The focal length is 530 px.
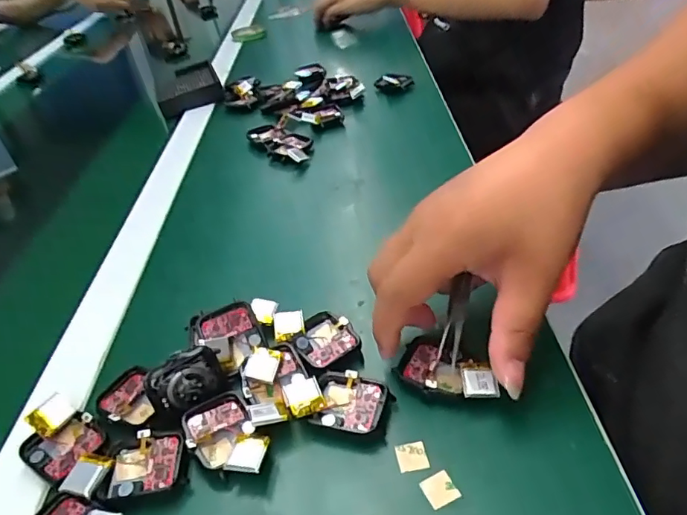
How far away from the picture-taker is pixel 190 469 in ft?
0.913

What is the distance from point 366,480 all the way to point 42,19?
166.2cm

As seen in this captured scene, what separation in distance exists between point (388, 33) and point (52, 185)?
1058mm

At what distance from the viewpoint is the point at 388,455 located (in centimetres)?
28.1

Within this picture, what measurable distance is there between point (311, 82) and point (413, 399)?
1.755ft

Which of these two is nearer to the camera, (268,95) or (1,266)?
(268,95)

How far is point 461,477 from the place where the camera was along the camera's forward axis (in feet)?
0.863

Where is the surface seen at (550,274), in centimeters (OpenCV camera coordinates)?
(10.7, 0.9, 27.2)

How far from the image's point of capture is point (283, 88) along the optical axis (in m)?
0.698

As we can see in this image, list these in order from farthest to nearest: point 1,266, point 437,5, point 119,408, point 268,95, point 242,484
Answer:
point 1,266 → point 437,5 → point 268,95 → point 119,408 → point 242,484

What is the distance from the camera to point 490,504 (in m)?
0.250

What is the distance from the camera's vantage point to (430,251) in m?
0.276

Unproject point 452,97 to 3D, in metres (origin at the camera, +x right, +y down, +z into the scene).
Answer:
(0.216, -0.317, 1.039)

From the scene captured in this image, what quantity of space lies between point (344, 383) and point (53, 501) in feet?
0.535

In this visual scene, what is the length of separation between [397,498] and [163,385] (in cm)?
14.2

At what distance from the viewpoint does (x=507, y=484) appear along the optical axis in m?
0.256

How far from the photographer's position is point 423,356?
0.317 meters

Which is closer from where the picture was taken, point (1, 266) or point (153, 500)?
point (153, 500)

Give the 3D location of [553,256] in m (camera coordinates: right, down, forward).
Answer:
(0.109, -0.001, 0.274)

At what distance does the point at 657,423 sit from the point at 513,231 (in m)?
0.130

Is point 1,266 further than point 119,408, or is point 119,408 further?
point 1,266

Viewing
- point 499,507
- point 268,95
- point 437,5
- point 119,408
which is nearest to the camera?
point 499,507

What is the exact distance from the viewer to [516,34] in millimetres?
988
